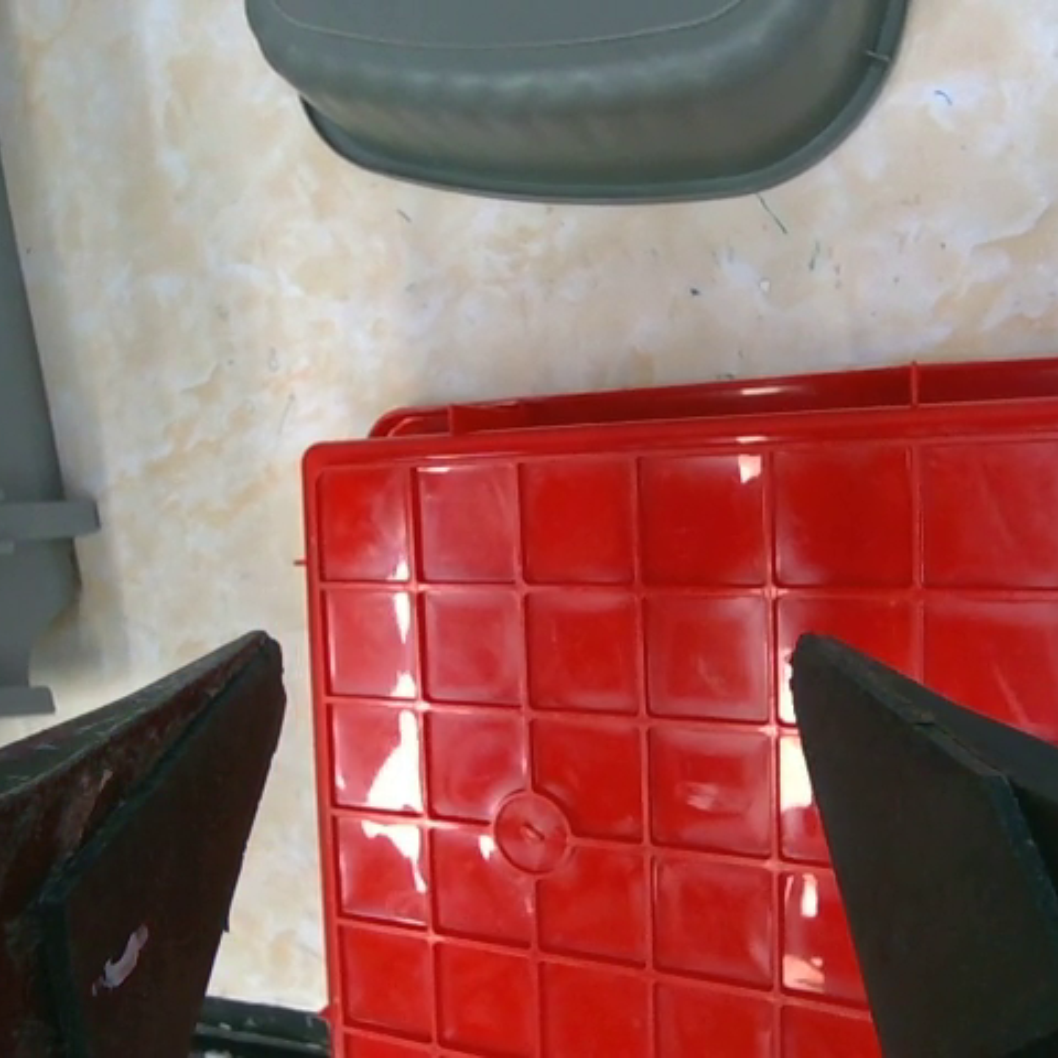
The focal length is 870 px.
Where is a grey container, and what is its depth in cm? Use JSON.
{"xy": [587, 100], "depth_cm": 27.9}
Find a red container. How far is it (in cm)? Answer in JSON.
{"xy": [576, 860], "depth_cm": 27.2}
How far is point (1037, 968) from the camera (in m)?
0.08
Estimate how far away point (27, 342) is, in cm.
45.3
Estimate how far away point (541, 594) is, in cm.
26.9
